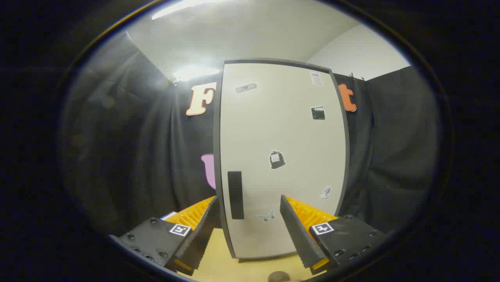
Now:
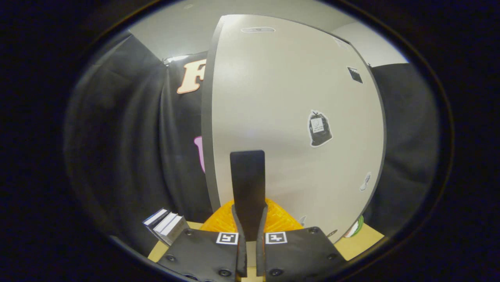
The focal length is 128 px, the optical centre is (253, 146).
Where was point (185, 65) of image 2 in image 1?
[192, 88]
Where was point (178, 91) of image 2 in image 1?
[187, 112]
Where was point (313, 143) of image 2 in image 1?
[272, 167]
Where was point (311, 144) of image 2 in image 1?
[271, 168]
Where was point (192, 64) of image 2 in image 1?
[199, 87]
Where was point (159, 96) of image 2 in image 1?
[170, 116]
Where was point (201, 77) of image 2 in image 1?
[207, 101]
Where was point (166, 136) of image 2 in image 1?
[177, 152]
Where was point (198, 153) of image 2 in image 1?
[204, 169]
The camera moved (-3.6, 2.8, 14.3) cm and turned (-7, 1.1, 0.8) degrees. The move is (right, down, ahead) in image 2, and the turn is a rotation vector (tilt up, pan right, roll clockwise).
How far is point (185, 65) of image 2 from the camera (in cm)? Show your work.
In image 1: (192, 88)
Lens distortion: too large to triangulate
Depth by eye: about 66.7 cm
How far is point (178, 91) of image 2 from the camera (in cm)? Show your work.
In image 1: (187, 112)
Lens distortion: too large to triangulate
Depth by eye: about 64.9 cm
